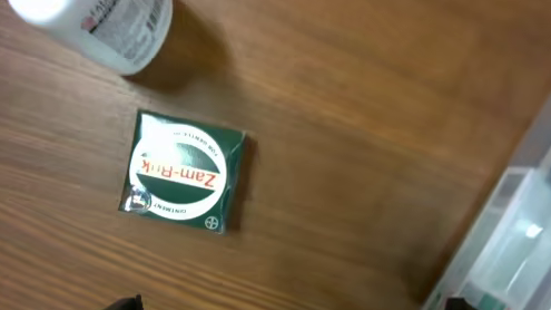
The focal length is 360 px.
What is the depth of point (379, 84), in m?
0.244
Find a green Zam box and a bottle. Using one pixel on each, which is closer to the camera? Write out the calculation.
Green Zam box: pixel (186, 153), depth ≈ 20.8 cm
Bottle: pixel (107, 20), depth ≈ 15.8 cm
Comparison: 15.8 < 20.8
Closer: bottle
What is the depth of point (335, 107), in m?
0.242
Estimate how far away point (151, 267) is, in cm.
23.9
